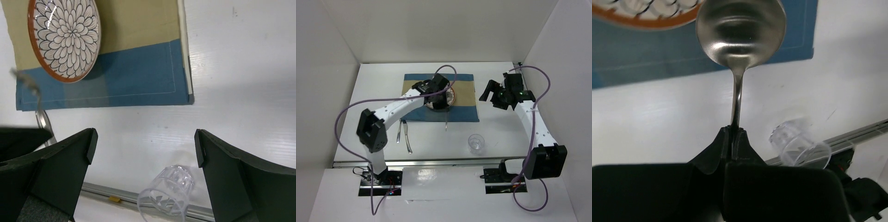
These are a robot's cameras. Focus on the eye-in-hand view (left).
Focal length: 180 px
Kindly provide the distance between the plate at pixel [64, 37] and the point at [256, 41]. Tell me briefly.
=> Somewhere around 36.9 cm.
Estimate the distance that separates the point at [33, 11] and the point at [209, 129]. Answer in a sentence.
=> That's roughly 43.1 cm.
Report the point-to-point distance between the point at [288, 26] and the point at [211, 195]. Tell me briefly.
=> Looks like 23.7 cm.
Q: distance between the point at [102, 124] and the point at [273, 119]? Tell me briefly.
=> ~33.2 cm
